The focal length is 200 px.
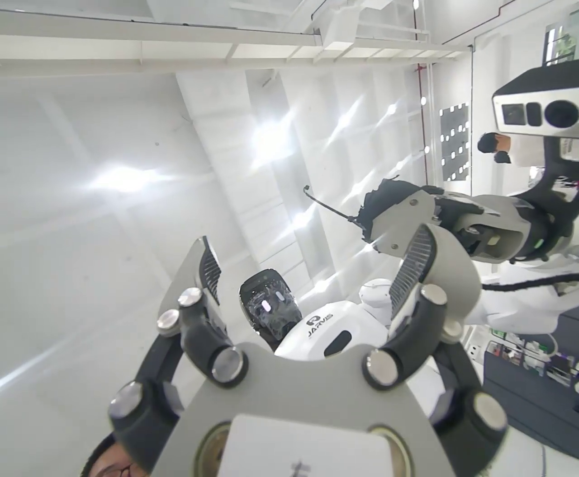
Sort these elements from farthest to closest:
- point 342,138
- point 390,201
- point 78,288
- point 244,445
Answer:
point 342,138, point 78,288, point 390,201, point 244,445

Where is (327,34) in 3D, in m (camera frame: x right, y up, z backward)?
(0.231, 2.155, -2.294)

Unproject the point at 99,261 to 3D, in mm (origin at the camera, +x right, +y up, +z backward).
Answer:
(-2163, -404, -2104)

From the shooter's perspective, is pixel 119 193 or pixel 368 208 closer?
pixel 368 208

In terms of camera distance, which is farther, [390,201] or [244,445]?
[390,201]

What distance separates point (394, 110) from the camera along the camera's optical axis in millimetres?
4909

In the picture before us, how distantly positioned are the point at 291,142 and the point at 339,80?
167.2cm

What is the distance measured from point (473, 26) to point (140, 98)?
6.165 m

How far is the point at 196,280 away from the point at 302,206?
12.035 ft

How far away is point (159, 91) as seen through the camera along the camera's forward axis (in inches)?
88.61

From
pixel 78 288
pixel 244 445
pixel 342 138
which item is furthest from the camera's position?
pixel 342 138

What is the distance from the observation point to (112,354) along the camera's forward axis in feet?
7.370

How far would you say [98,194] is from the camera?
1.996m

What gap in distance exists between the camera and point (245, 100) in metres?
2.608

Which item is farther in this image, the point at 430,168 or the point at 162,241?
the point at 430,168

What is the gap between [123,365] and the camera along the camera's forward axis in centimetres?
232.1

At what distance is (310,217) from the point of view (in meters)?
3.889

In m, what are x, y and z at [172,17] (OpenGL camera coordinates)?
(-1.223, 1.871, -1.829)

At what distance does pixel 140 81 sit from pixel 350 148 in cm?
335.0

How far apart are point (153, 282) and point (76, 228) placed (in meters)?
0.908

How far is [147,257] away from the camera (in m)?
2.352

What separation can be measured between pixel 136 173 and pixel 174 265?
44.95 inches

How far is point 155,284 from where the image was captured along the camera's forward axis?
2.451 meters
